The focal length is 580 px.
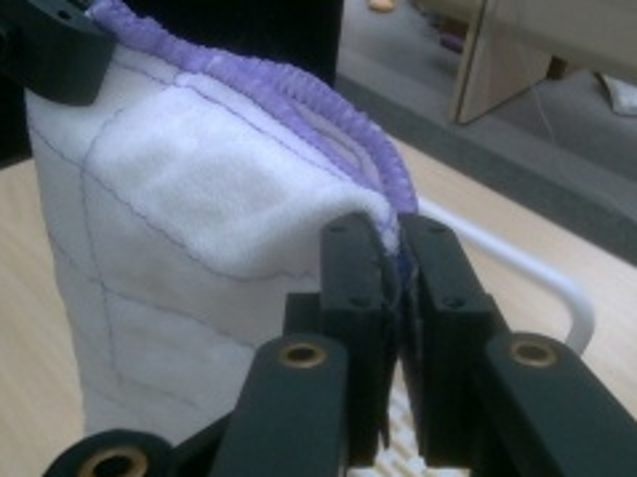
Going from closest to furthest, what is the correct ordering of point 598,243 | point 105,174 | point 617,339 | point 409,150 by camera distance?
point 105,174 < point 617,339 < point 409,150 < point 598,243

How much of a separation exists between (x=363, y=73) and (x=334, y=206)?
6.906 feet

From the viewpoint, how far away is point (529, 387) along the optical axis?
0.063 metres

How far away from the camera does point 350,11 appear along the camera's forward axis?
2.564m

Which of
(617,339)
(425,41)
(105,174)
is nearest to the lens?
(105,174)

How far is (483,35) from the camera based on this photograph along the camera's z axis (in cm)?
168.4

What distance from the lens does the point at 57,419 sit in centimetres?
36.4

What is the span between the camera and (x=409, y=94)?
2022 millimetres

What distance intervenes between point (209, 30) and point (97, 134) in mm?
1417

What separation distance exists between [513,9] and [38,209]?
4.912 ft

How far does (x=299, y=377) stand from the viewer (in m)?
0.064

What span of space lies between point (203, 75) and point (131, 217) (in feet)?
0.130

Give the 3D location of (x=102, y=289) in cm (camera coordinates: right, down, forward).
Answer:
(-5.6, 1.3, 15.1)

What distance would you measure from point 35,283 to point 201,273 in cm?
37.5

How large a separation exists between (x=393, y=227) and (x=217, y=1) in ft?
4.754

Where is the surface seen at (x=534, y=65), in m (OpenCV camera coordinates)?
(0.756, -0.607, 1.996)

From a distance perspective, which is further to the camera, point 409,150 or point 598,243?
point 598,243

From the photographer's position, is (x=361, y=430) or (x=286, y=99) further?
(x=286, y=99)

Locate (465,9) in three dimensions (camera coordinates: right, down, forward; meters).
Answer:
(0.440, -0.688, 1.709)

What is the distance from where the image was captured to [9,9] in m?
0.131

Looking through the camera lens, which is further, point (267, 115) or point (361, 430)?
point (267, 115)

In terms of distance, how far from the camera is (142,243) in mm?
129

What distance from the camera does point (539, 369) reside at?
0.066 meters
